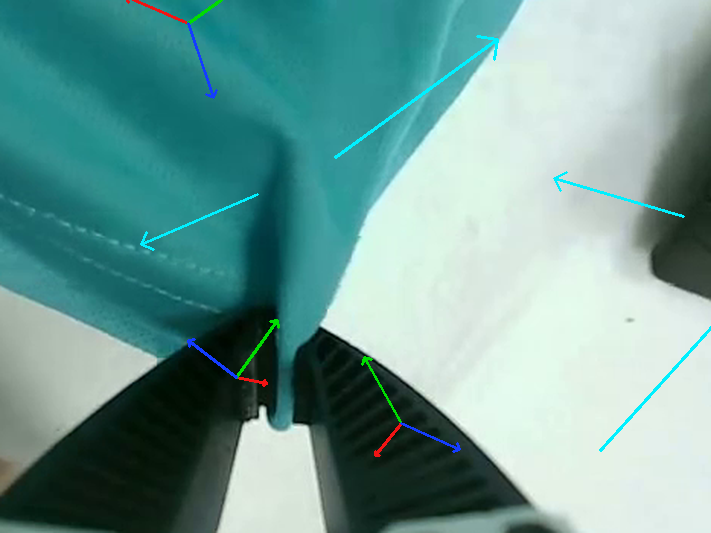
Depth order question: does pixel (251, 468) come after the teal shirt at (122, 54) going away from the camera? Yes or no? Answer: yes
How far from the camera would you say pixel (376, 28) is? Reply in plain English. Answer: It's about 11.9 cm away.
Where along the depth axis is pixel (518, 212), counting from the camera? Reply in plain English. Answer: Approximately 14.1 cm.
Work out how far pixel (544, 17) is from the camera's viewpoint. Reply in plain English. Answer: It's about 12.5 cm away.
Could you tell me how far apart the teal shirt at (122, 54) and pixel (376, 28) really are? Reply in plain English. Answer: 4.5 cm or so.
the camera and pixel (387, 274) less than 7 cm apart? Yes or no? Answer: no
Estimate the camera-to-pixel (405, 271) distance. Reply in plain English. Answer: 14.5 cm, roughly.
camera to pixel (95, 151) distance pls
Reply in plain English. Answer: Maybe 12.3 cm.
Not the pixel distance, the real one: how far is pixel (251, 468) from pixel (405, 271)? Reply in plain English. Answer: Roughly 6.1 cm in a straight line.
